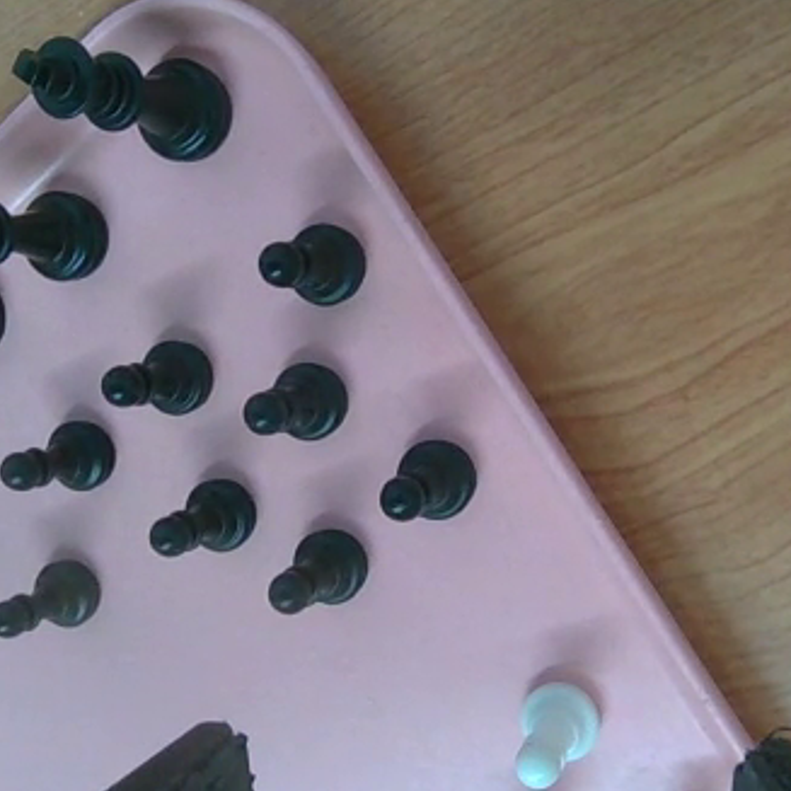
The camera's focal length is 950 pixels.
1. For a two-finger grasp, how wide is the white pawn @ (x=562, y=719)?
1.5 cm
